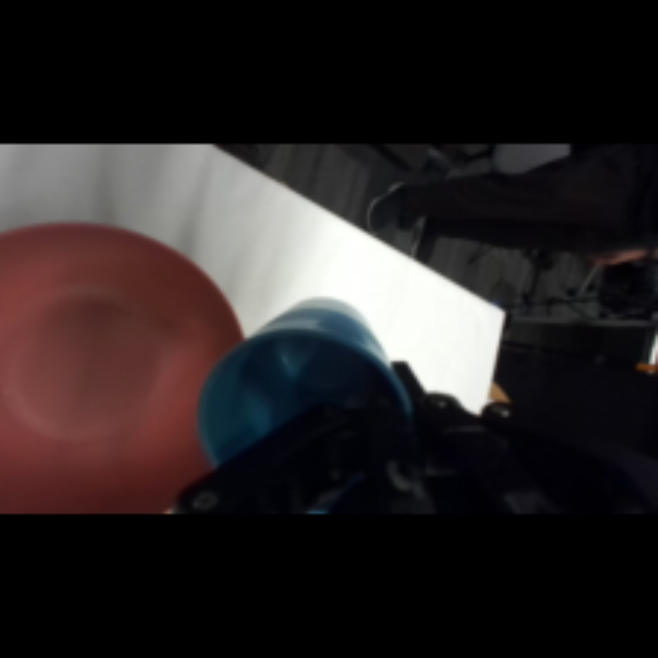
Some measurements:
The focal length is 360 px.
> Who's farther from the camera here, the spot at pixel (456, 430) or the blue cup at (301, 398)?
the blue cup at (301, 398)
> Who's farther from the camera here, the pink bowl at (95, 359) or the spot at pixel (295, 201)?
the spot at pixel (295, 201)
> Who's farther from the camera here, the spot at pixel (16, 274) or the spot at pixel (210, 468)?
the spot at pixel (210, 468)
> From the blue cup at (301, 398), how far is the spot at pixel (295, 201)? A rough figure will do. Say it as you would aloud.
twenty-one centimetres
> Please determine how far apart the spot at pixel (210, 468) and the pink bowl at (95, 359) are. A rough figure will do. Say it as you would aloud.
ten centimetres
> How far away from the viewer does the spot at pixel (83, 192) sit? A rough figure will do. Say it as you would aloud.
twenty-three centimetres
